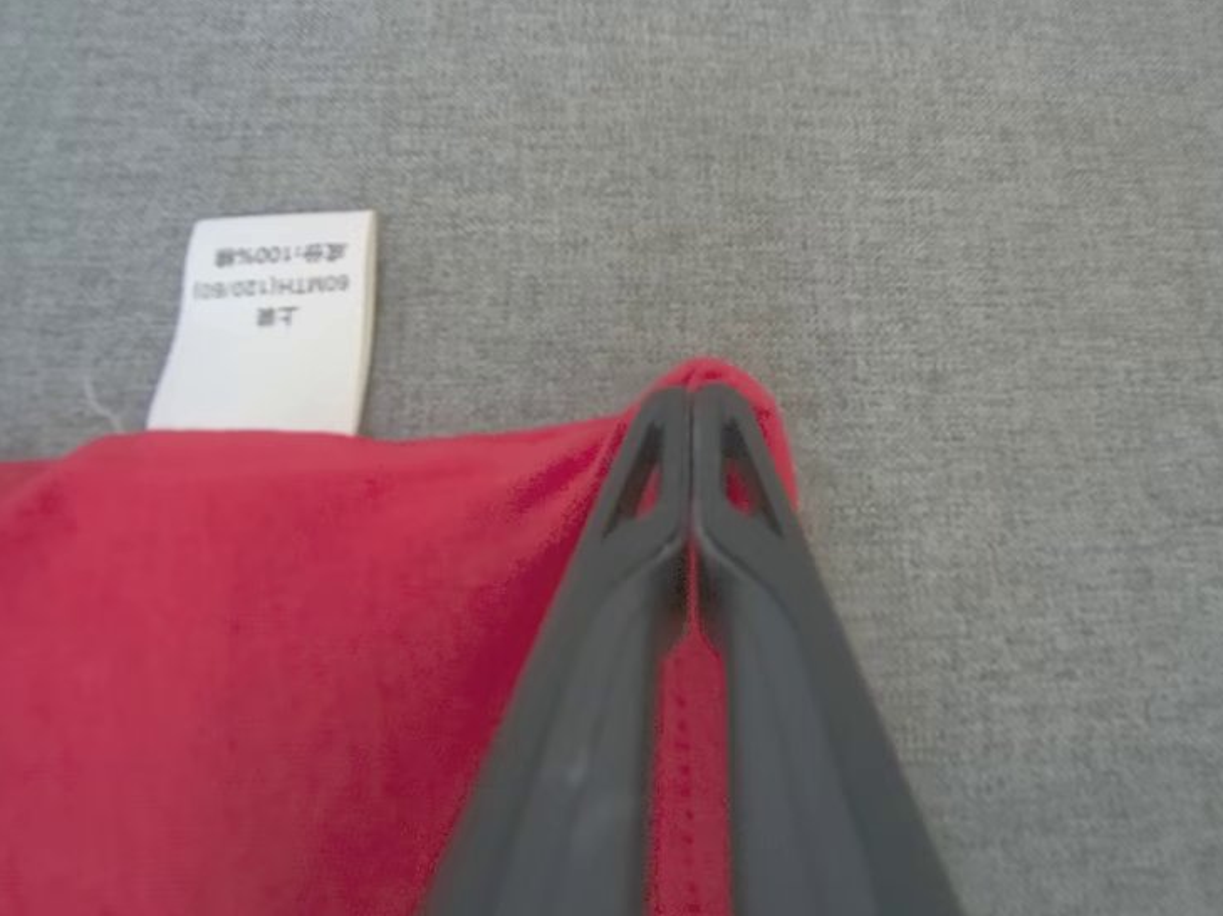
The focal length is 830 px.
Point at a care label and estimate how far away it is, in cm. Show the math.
Location: (270, 348)
Endpoints: (179, 318), (372, 323)
Size in pixels = sqrt((372 - 179)**2 + (323 - 318)**2) = 193 px
True size ~ 2.7 cm
Distance = focal length * true size / size in pixels = 830 * 2.7 / 193 = 11.6 cm
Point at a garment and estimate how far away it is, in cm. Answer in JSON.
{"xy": [91, 688], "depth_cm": 9.6}
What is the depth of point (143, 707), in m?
0.096
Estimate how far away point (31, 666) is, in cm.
9.6
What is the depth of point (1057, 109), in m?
0.137
